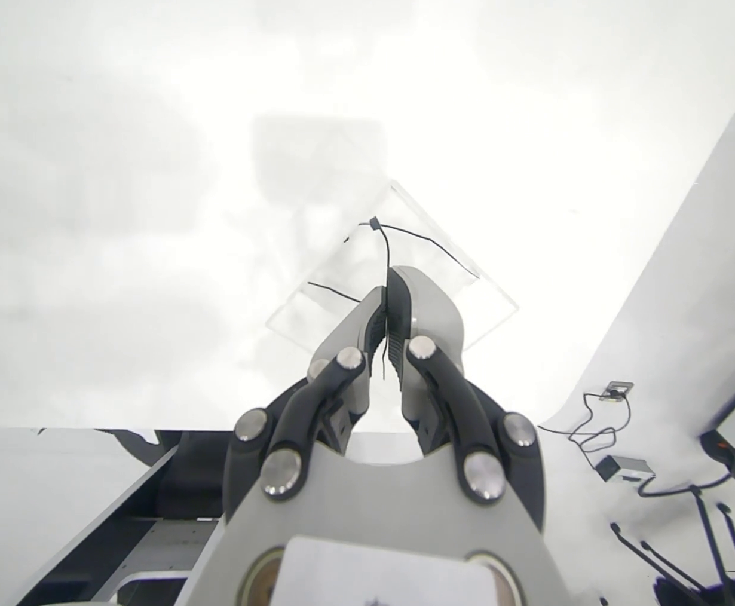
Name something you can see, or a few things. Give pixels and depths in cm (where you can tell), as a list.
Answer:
- zip tie (385, 245)
- sheet (486, 312): 18.6 cm

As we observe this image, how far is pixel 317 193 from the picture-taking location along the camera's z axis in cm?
14.5

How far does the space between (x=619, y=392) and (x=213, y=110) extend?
1.712 metres

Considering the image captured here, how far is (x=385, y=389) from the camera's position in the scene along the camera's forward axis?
220mm

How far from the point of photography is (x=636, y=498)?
64.92 inches

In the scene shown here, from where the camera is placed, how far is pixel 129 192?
144mm

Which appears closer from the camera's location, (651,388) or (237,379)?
(237,379)

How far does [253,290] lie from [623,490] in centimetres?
245.0

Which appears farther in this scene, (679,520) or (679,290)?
(679,520)

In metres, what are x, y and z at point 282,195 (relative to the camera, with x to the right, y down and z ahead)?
(-0.046, -0.059, 0.145)

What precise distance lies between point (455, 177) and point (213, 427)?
0.857 ft

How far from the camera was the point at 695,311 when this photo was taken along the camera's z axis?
972 millimetres

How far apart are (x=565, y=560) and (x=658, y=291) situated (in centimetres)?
229.8

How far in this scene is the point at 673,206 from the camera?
0.150 meters

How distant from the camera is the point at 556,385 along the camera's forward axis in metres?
0.225

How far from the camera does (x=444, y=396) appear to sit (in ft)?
0.246

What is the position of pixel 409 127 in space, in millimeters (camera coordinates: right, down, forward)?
(22, -90, 129)

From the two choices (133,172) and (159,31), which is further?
(133,172)
